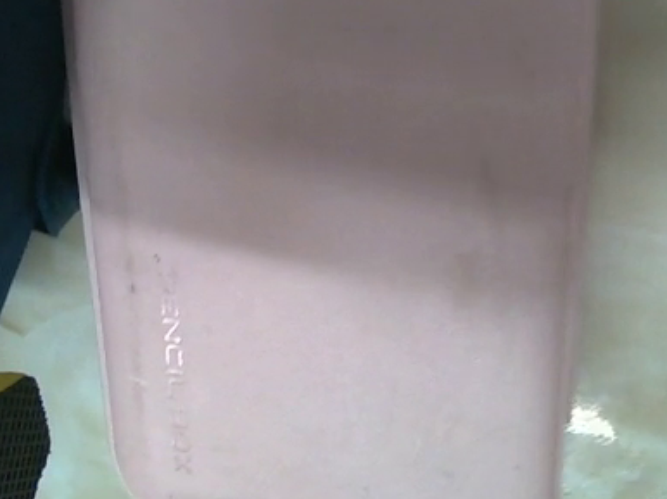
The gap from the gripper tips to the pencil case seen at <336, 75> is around 62 millimetres.
